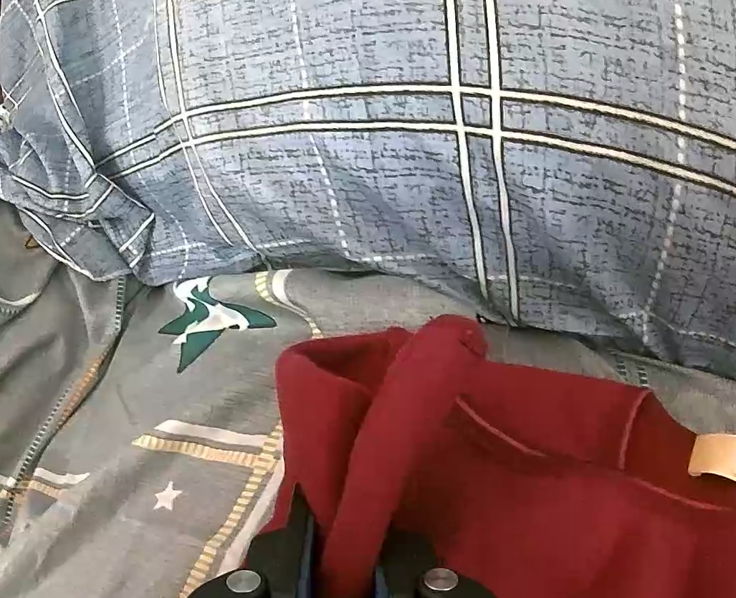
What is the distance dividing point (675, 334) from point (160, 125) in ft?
0.944

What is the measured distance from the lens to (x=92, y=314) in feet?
0.934

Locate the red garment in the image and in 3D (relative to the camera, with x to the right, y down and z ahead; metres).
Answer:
[648, 569], at (0.089, 0.076, 0.095)

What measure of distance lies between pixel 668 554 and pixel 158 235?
1.152ft

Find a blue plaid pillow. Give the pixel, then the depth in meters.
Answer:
(469, 125), 0.156 meters

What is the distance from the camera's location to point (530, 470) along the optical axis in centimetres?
13.1

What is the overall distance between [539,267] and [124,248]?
28.8 cm

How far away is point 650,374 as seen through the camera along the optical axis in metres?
0.174

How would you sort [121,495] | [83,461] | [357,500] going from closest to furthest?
[357,500] < [121,495] < [83,461]

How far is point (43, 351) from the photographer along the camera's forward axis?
25.9 cm

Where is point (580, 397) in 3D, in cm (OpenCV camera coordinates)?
(8.3, 3.5, 15.5)

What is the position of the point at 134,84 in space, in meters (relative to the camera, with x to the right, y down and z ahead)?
(-0.141, -0.143, 0.228)

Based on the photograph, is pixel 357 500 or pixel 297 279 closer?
pixel 357 500

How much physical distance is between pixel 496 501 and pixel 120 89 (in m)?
0.313

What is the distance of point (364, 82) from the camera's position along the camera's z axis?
6.61 inches

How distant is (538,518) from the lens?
0.385ft

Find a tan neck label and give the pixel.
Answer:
(730,462)

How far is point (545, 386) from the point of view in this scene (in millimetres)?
161

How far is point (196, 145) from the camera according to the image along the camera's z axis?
0.212 m

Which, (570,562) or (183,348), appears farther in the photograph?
(183,348)
